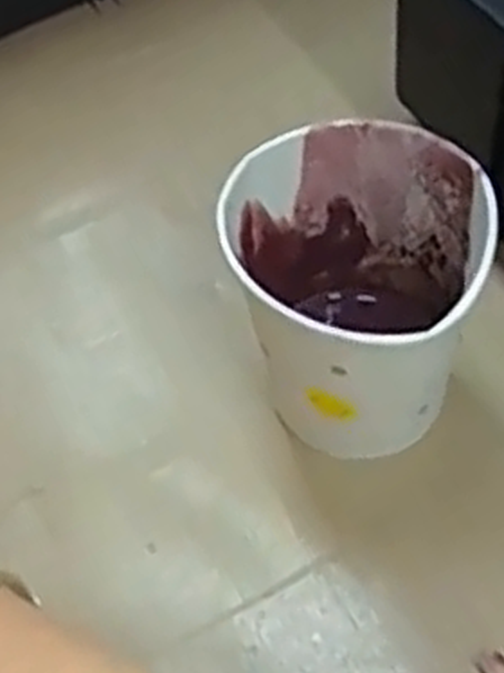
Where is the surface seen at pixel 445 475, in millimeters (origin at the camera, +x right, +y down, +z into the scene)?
(57, 40, 341)

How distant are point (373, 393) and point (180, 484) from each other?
2.86 inches

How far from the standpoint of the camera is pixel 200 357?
372 mm

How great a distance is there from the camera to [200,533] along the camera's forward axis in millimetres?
333

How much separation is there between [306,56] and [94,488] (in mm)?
192

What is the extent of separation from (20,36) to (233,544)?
247 millimetres

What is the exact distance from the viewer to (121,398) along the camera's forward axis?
1.186 ft

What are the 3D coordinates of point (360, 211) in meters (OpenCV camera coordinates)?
(0.033, -0.038, 0.332)

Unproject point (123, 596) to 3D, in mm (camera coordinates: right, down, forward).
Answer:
(-37, 72, 323)

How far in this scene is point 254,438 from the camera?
350 millimetres

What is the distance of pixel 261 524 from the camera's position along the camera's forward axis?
0.334m

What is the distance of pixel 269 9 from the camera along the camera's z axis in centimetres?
44.8

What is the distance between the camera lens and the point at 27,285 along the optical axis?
15.39 inches

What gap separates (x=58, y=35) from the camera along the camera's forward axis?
1.507 ft

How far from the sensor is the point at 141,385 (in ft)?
1.198

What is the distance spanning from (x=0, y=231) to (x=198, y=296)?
0.081 meters
